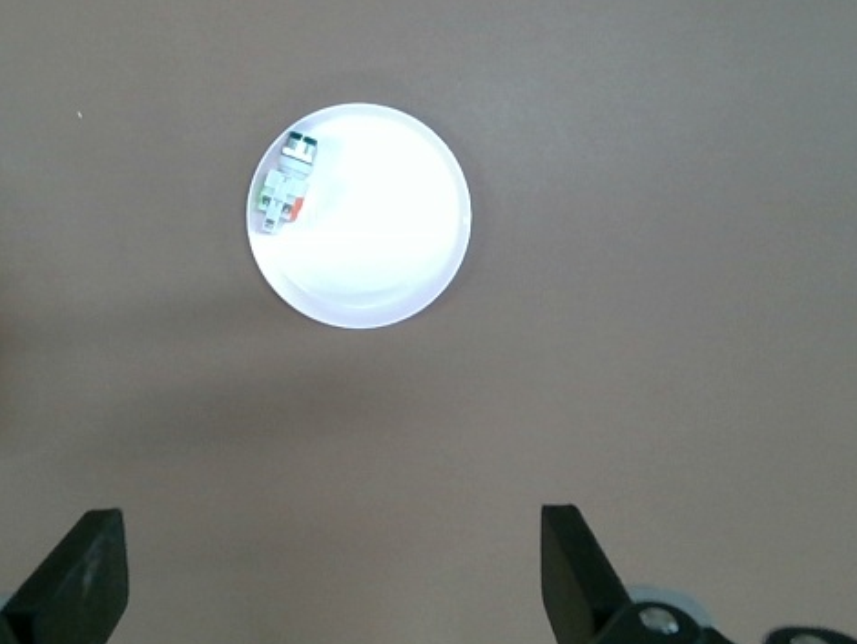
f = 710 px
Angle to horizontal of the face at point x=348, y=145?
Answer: Roughly 3°.
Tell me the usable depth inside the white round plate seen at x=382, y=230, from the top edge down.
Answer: Roughly 0.014 m.
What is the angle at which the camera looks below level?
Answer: Roughly 79°.
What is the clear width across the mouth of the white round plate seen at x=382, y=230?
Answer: Roughly 0.173 m.
